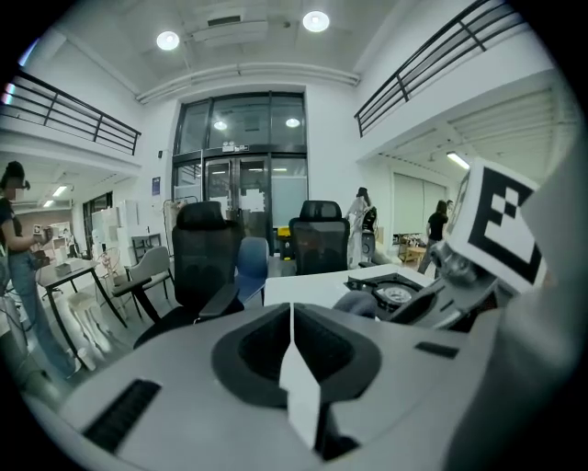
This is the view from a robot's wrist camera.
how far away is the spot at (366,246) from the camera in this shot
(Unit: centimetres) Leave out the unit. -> 236.1
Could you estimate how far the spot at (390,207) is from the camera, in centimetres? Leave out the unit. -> 328.6
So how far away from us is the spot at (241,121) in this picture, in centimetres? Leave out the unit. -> 282.2
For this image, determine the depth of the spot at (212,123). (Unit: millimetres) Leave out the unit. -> 2737
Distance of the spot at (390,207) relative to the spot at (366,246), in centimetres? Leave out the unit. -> 189.5
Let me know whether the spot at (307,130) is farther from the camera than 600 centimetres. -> No.
